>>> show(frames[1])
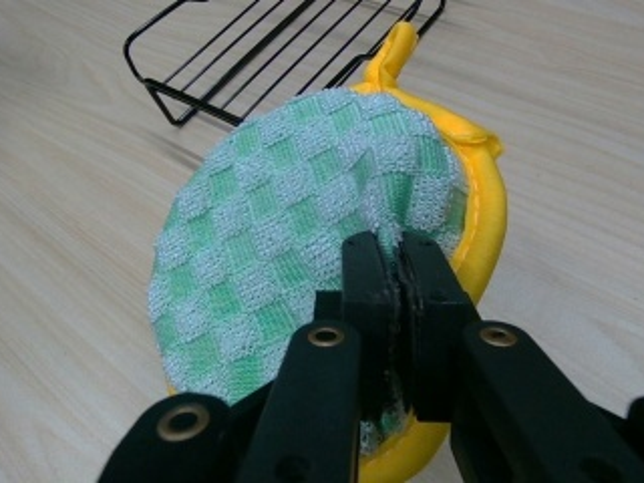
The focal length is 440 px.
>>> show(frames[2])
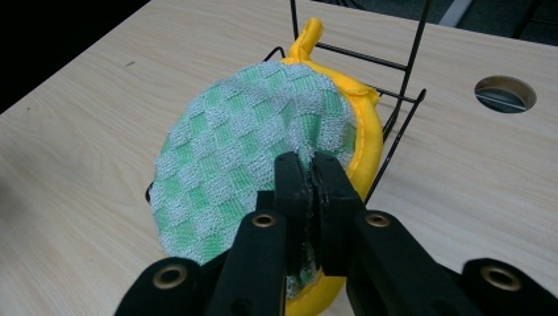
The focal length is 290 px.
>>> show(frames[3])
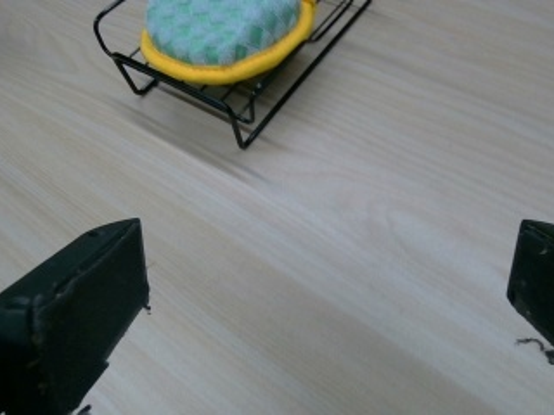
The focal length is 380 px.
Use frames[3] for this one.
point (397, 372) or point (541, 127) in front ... point (397, 372)
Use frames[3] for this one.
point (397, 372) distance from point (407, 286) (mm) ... 47
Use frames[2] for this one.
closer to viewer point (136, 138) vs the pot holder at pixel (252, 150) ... pot holder at pixel (252, 150)
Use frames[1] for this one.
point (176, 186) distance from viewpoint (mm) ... 290
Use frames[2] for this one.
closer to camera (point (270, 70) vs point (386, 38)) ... point (270, 70)
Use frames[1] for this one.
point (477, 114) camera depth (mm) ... 275
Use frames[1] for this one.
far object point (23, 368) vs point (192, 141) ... point (192, 141)
